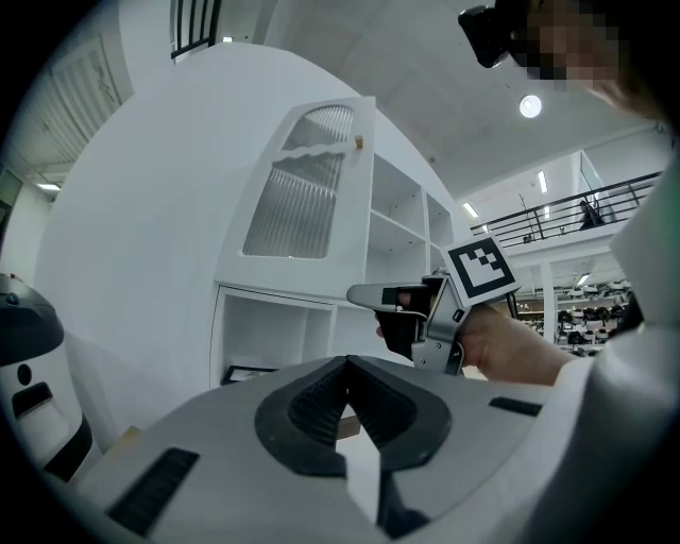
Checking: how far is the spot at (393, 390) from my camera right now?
Roughly 6.2 centimetres from the viewpoint.

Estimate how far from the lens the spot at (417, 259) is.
Estimated at 66.9 centimetres.

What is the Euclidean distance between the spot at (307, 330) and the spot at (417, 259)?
~53.9 centimetres

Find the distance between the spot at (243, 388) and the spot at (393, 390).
Approximately 7.1 centimetres.

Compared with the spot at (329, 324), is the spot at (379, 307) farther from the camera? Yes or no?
No.

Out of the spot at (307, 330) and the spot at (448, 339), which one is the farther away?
Farther: the spot at (307, 330)

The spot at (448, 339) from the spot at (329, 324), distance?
31.3 centimetres

